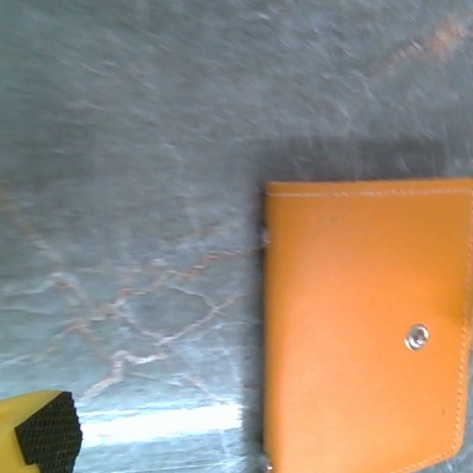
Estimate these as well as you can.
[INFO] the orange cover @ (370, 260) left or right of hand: right
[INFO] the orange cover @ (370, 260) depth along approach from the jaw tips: 2.5in
